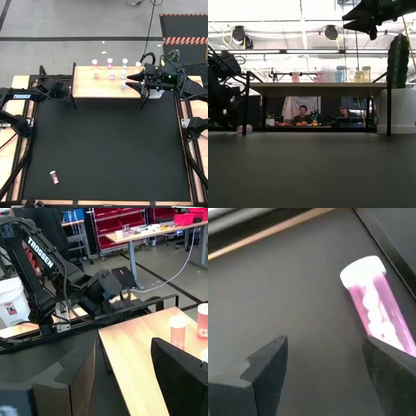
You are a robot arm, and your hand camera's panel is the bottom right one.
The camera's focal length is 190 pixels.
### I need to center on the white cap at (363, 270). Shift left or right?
Right.

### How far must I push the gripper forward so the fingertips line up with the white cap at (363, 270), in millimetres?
24 millimeters.

